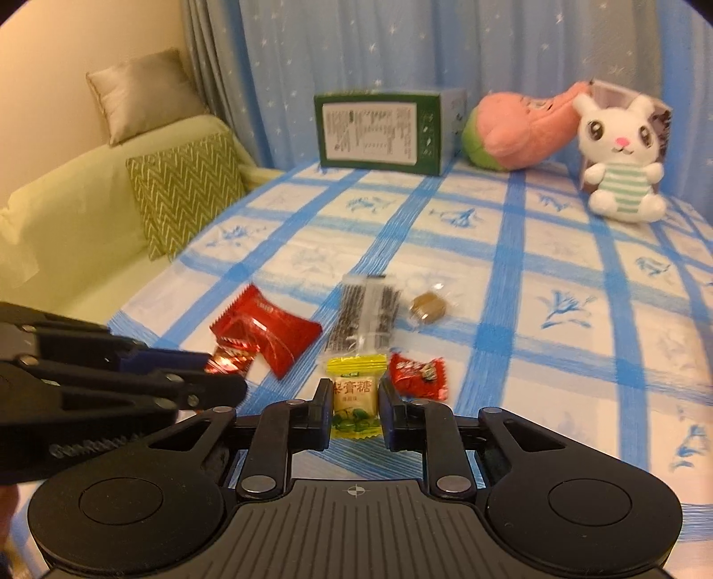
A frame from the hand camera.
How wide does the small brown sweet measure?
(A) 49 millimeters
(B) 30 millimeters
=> B
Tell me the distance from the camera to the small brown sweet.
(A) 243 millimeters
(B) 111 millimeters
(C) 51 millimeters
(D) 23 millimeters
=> A
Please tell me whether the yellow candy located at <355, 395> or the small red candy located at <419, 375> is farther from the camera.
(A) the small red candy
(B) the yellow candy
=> A
